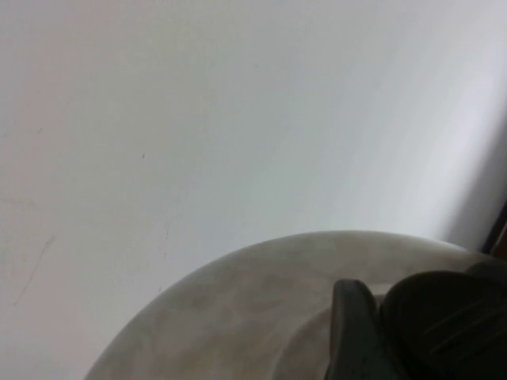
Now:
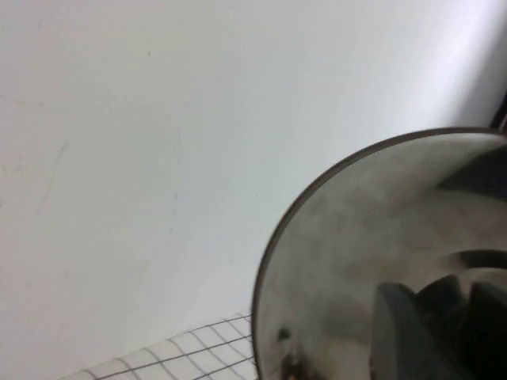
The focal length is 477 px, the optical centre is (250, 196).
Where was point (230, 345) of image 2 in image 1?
out of view
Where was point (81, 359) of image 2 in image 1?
out of view
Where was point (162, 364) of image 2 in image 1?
out of view
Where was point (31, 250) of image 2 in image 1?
out of view
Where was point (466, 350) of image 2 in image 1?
on the gripper
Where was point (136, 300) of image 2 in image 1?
out of view
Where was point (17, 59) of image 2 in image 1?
out of view
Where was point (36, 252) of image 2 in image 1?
out of view
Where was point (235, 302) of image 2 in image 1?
out of view
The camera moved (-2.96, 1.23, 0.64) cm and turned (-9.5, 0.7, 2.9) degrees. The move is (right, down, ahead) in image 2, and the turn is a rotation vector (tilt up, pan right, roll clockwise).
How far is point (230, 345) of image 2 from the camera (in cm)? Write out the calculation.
In image 1: out of view, so can't triangulate
Depth ≈ 69.3 cm
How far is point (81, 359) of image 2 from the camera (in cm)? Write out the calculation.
In image 1: out of view, so can't triangulate
Depth ≈ 51.3 cm
